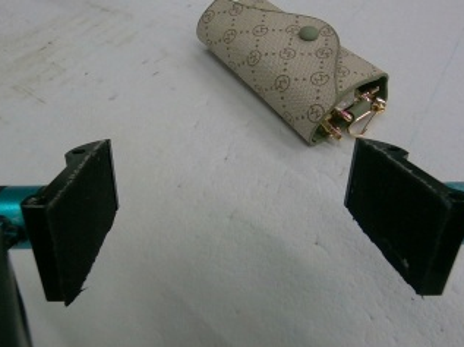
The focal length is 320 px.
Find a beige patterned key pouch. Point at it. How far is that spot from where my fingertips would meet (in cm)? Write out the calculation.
Where the fingertips would meet: pixel (231, 194), depth ≈ 11.2 cm
Beige patterned key pouch: pixel (319, 84), depth ≈ 15.0 cm
Forward = object depth - fingertip depth = 15.0 - 11.2 = 3.8 cm
Right of the fingertips ≈ 4.5 cm
Down from the fingertips ≈ -5.0 cm
Total distance = √(forward² + right² + down²) = √(3.8² + 4.5² + (-5.0)²) = 7.7 cm
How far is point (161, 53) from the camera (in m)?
0.21
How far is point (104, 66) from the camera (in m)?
0.20
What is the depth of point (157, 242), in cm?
13.5
